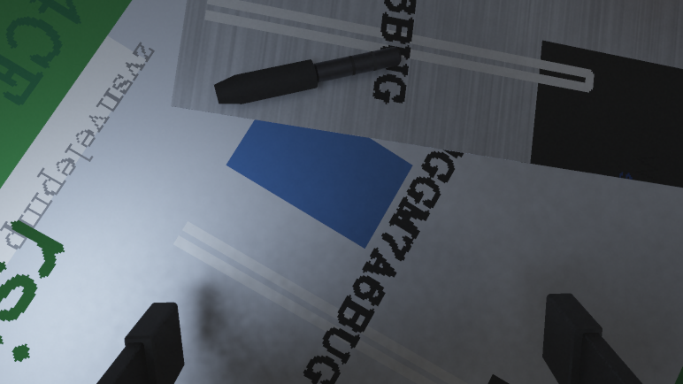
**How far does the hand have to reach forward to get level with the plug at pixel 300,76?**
Approximately 43 millimetres.

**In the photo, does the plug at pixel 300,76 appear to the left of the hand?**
Yes.

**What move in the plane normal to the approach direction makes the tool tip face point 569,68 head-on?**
77 millimetres to the right, 67 millimetres up.

